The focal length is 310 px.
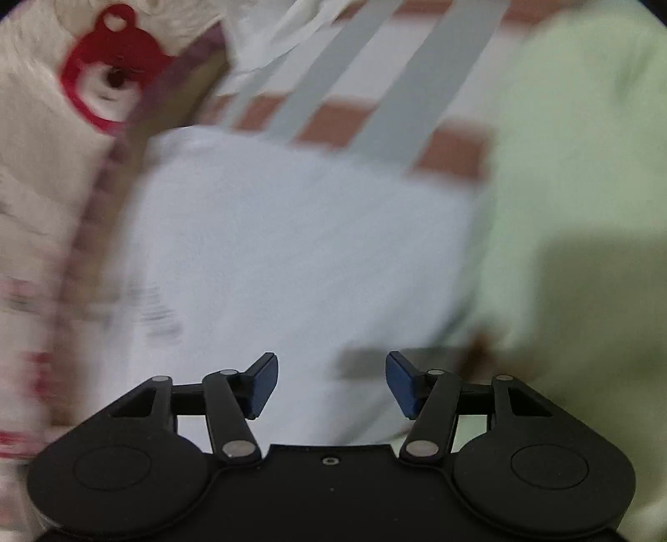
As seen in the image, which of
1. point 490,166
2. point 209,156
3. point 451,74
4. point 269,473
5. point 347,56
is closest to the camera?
point 269,473

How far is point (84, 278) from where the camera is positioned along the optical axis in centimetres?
44.7

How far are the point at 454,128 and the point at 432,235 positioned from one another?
3.37 inches

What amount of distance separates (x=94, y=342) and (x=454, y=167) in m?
0.696

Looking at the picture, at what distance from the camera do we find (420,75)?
21.4 cm

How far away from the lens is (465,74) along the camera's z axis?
0.189 metres

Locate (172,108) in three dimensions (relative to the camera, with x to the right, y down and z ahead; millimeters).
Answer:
(-263, -294, 407)

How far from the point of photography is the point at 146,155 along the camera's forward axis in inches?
16.98

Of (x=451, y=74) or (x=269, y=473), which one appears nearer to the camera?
(x=269, y=473)

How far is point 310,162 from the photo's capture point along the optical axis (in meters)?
0.253

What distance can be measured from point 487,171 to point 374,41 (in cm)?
22.4

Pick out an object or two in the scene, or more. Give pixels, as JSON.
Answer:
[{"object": "pale green cloth", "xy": [575, 175]}]

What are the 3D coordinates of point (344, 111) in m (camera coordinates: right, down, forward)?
(0.013, -0.159, 0.254)

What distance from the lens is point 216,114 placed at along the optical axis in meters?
0.413

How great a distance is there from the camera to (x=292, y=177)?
10.25 inches

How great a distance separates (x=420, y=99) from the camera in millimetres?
209

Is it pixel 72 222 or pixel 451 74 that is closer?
pixel 451 74

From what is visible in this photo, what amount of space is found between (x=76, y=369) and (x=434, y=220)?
29.09 inches
